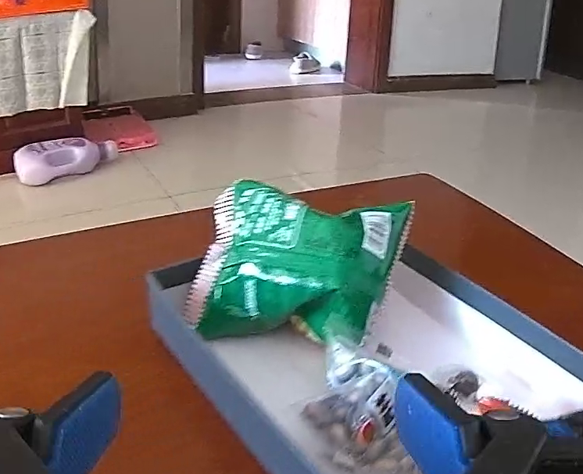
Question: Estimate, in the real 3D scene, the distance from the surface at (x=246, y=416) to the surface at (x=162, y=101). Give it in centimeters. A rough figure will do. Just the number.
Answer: 223

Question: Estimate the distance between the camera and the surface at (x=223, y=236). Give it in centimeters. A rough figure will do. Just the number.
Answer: 37

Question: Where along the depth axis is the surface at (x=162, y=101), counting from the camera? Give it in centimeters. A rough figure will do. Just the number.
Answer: 234

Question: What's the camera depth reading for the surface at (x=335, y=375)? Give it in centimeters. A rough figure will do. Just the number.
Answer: 30

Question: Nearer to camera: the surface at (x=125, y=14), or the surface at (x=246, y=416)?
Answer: surface at (x=246, y=416)

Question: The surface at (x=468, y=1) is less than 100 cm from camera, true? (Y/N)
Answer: N

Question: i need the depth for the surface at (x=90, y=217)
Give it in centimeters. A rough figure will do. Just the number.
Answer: 154

